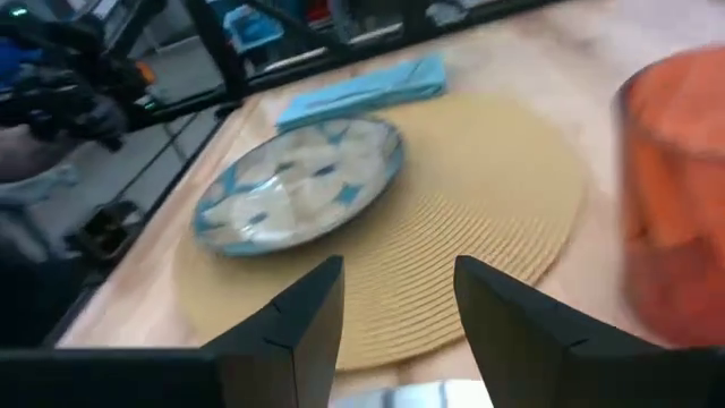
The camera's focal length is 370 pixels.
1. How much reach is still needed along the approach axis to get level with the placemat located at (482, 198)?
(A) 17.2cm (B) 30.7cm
A
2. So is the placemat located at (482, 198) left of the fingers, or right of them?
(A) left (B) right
B
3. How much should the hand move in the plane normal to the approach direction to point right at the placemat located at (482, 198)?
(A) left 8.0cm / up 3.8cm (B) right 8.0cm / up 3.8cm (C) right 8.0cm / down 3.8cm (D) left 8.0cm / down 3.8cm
C
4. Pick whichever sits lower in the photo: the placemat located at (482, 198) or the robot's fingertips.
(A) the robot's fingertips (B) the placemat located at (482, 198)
A
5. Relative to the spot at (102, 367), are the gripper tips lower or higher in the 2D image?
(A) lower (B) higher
B
